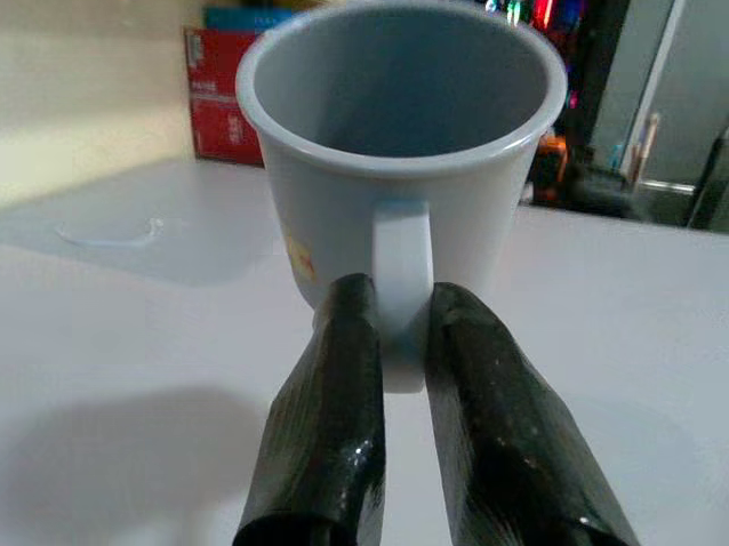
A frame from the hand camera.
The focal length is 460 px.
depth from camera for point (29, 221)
495 millimetres

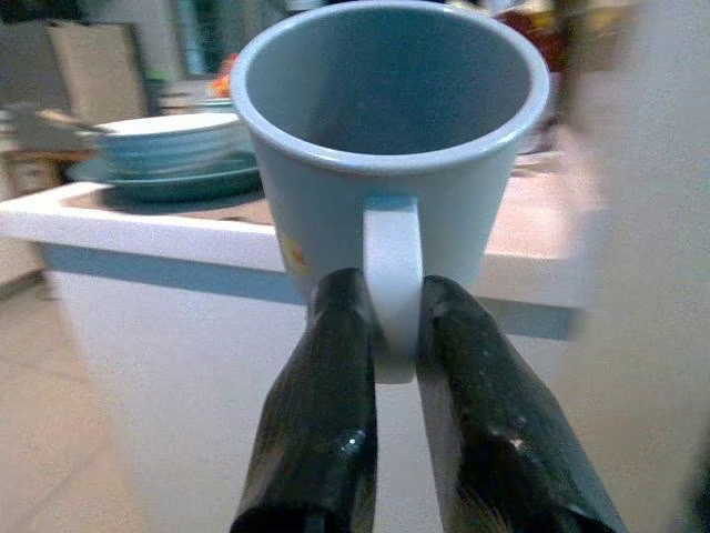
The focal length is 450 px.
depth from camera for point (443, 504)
70 millimetres

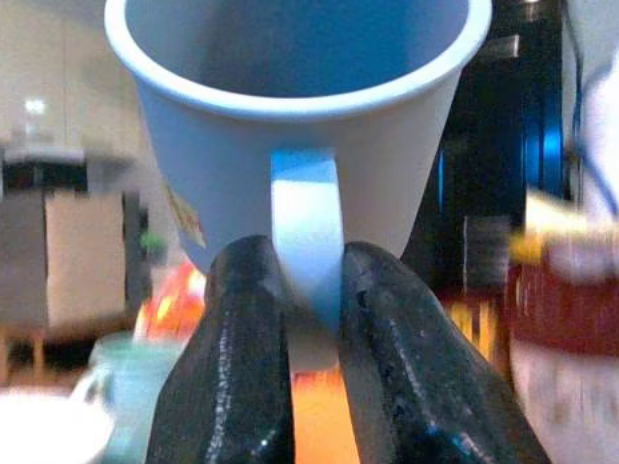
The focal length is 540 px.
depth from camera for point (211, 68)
152 millimetres

